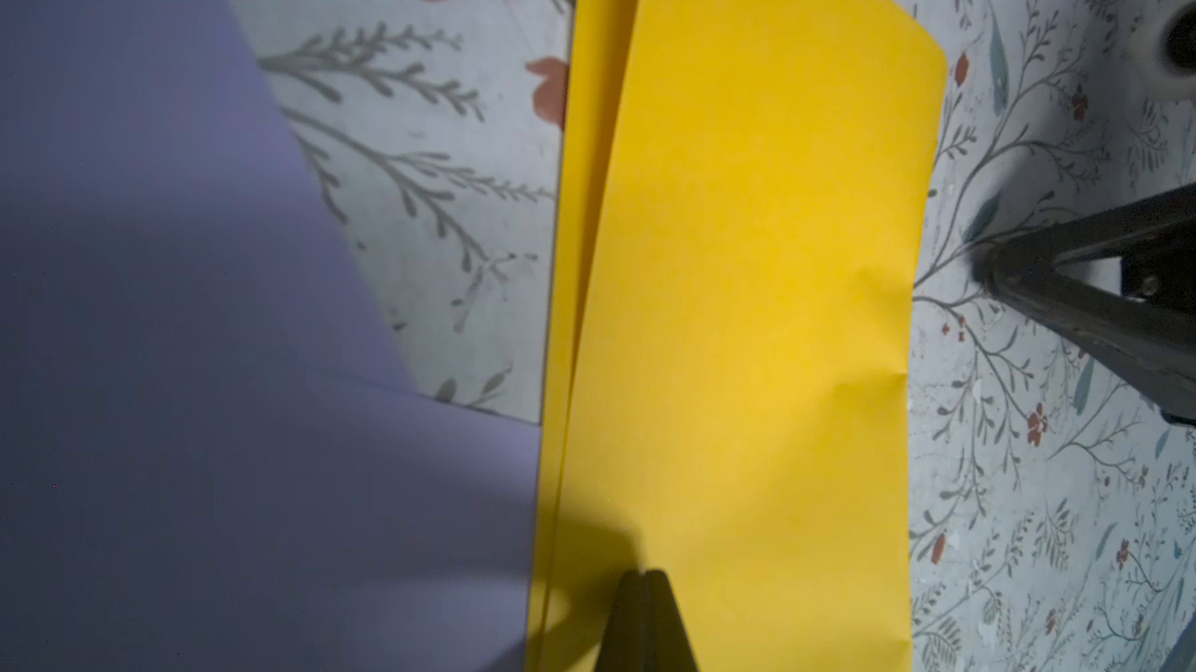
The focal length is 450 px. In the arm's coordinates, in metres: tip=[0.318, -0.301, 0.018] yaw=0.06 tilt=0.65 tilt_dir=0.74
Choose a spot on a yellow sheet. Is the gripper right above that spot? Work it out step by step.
Yellow sheet: at (731, 449)
Going straight down, the gripper lands at: (633, 584)
Error right in the picture: about 0.026 m
Error up in the picture: about 0.025 m
Picture right, in the arm's axes = (cos(yaw), sin(yaw)) = (cos(0.06), sin(0.06)) = (0.998, 0.060)
Picture up, in the arm's axes = (-sin(yaw), cos(yaw)) = (-0.060, 0.998)
Move = error right * picture right + error up * picture up = 0.026 * (0.998, 0.060) + 0.025 * (-0.060, 0.998) = (0.024, 0.027) m
Target = tip + move = (0.318, -0.301) + (0.024, 0.027) = (0.342, -0.274) m
Length of the move = sqrt(0.024^2 + 0.027^2) = 0.036 m
Lined up (within 0.02 m)? 0.036 >= 0.02, so no
